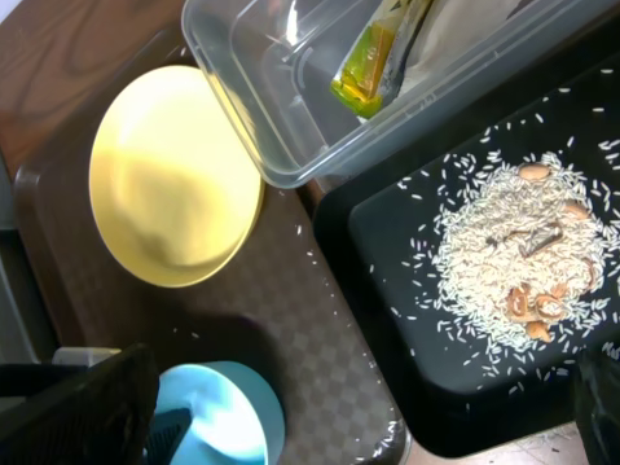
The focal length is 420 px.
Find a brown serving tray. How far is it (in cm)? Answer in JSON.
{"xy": [263, 317], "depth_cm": 34.5}
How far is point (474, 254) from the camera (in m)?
0.28
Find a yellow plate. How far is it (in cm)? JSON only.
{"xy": [176, 184], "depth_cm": 37.1}
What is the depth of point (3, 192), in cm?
44.7
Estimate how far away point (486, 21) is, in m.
0.25
